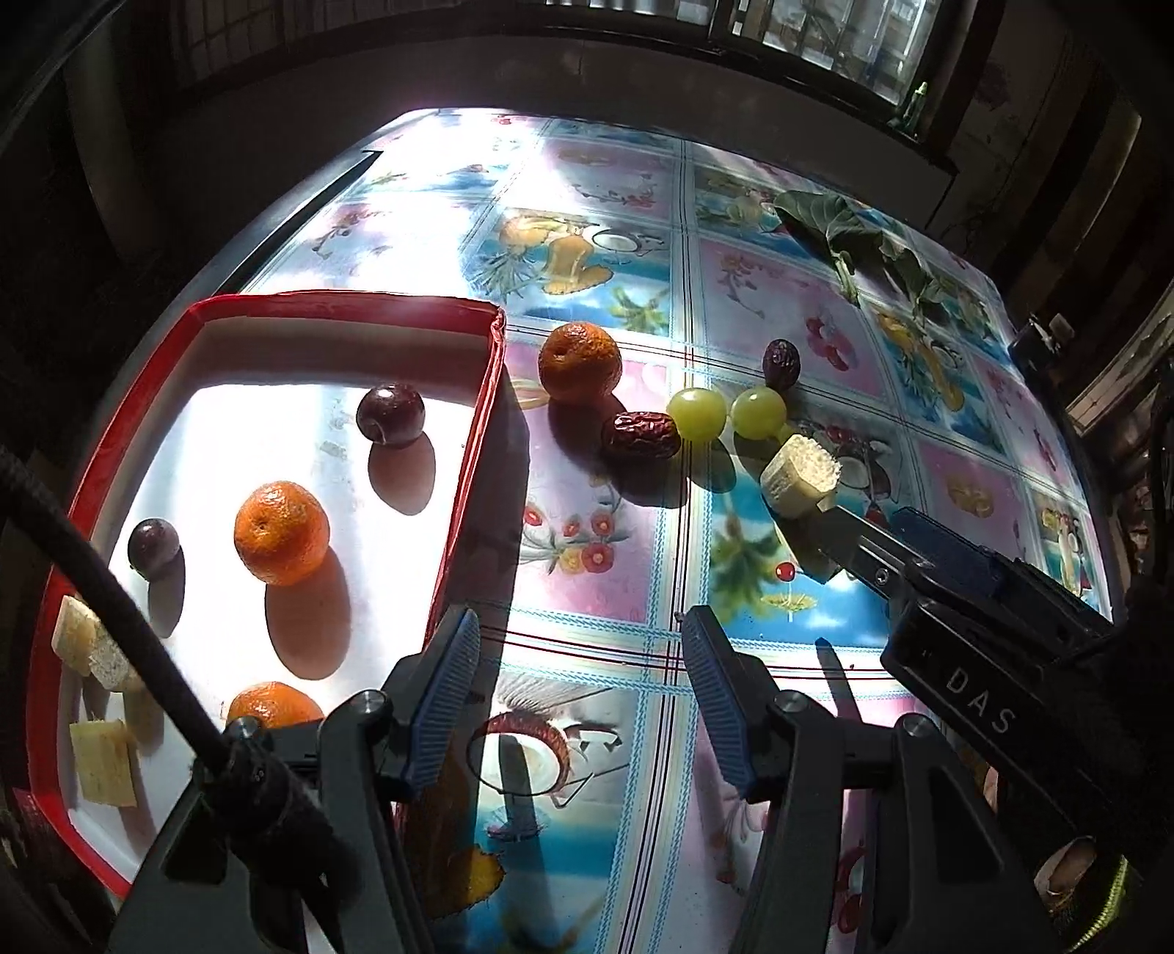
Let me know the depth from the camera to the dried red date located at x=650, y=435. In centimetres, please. About 17.5 centimetres.
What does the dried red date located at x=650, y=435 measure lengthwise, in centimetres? Somewhere around 3.1 centimetres.
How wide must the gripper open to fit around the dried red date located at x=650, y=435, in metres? That'd be about 0.019 metres.
